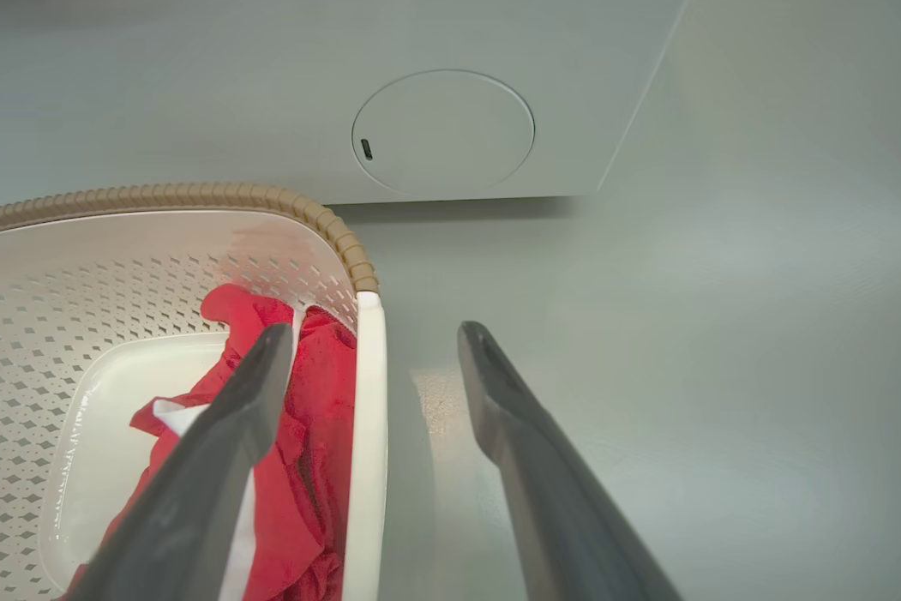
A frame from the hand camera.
The round cap at (441, 131): how wide? Report lengths in centimeters. Number only. 10.9
So how far away from us is the round cap at (441, 131) in this picture? Report lengths in centimeters. Number only. 24.9
